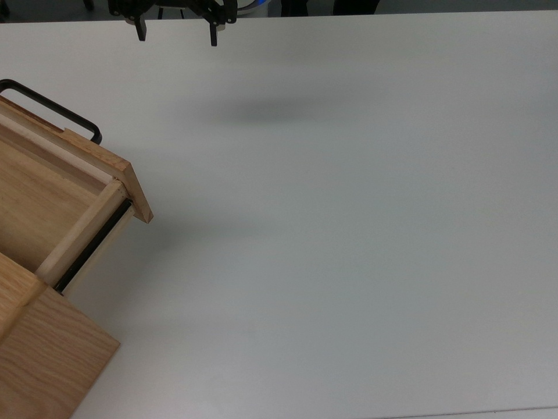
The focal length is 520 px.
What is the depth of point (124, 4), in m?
0.623
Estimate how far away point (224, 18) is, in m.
0.633
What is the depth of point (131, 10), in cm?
61.8
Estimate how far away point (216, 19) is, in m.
0.627
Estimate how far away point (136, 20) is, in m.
0.635
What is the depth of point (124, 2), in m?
0.624
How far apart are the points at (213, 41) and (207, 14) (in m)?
0.046
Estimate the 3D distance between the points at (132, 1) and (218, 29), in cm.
10.8
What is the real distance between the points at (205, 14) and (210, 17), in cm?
0.7
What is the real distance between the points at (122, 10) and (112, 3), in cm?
1.7
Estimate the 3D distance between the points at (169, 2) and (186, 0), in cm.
2.7
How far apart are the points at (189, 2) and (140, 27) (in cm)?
8.5
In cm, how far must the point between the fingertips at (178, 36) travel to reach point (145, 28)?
4.3
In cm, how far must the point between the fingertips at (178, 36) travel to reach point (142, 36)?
4.5
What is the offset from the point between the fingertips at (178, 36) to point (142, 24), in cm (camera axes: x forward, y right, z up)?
-1.5, -4.2, 1.1
